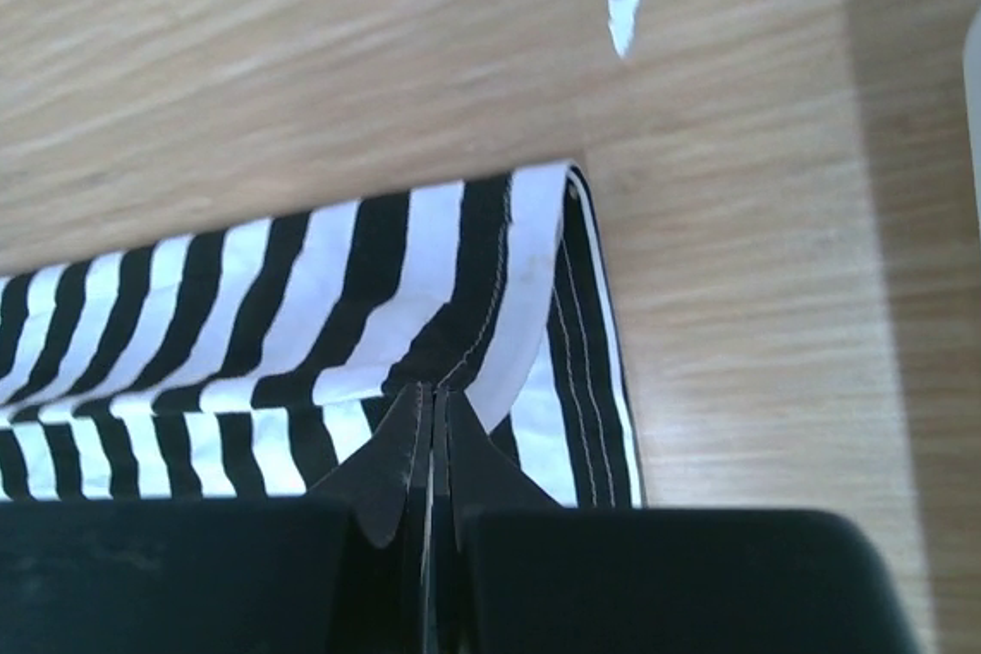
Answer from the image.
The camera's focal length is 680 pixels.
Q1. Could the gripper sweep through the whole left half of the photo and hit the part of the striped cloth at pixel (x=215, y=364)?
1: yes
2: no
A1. 1

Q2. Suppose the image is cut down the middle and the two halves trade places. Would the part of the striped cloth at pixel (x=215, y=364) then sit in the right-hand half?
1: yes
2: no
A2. 1

